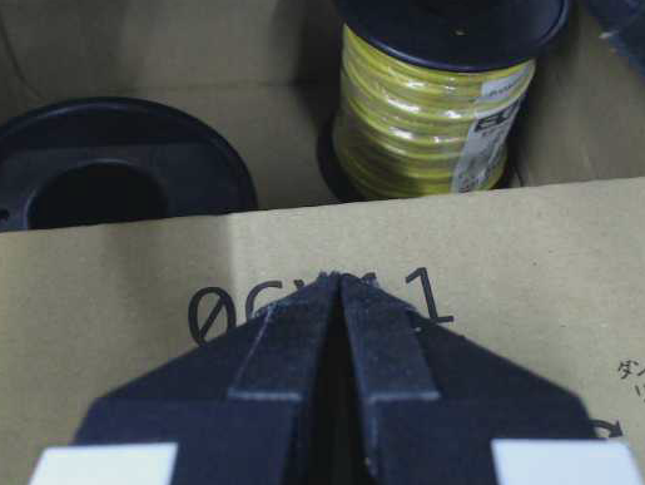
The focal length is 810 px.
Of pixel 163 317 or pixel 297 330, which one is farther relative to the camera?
pixel 163 317

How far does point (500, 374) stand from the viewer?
10.1 cm

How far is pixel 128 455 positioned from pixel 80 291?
12.2 cm

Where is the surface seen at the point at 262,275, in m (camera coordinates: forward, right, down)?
(0.202, -0.015, 0.008)

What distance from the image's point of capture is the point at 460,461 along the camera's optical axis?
0.264 ft

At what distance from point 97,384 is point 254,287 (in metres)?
0.043

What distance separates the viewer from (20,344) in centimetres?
18.8

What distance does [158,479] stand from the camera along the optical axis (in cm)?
7.9

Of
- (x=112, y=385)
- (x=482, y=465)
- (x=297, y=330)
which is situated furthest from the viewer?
(x=112, y=385)

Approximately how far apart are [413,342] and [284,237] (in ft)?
0.323

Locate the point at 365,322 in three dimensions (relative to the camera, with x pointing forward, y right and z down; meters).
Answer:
(0.125, 0.007, 0.012)

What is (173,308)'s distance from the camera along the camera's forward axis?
195mm

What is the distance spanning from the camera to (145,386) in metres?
0.100

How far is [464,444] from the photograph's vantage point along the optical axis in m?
0.083

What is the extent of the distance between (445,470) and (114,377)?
0.394 feet

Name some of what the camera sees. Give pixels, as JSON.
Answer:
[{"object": "yellow-wire spool", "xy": [442, 83]}]

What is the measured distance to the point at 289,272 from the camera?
20.2cm

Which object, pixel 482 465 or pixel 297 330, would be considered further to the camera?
pixel 297 330
